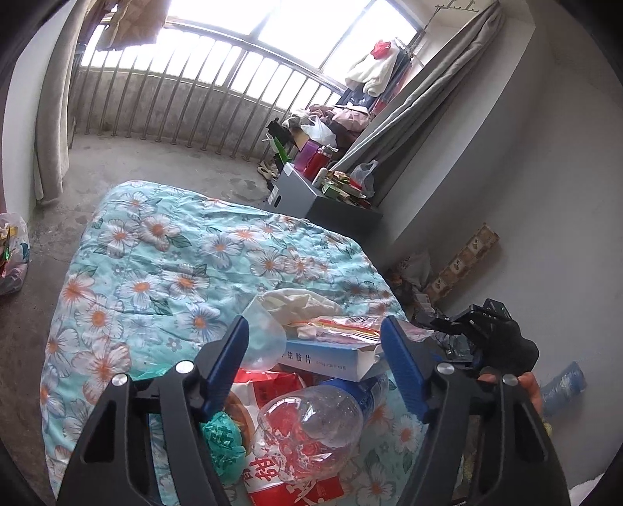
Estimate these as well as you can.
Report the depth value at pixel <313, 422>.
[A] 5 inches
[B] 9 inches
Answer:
A
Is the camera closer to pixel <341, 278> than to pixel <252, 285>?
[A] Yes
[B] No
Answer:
B
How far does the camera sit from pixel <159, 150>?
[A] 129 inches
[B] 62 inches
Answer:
B
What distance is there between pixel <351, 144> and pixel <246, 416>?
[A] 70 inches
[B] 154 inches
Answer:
A
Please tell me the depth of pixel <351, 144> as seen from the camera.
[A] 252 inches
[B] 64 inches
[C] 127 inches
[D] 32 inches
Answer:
B
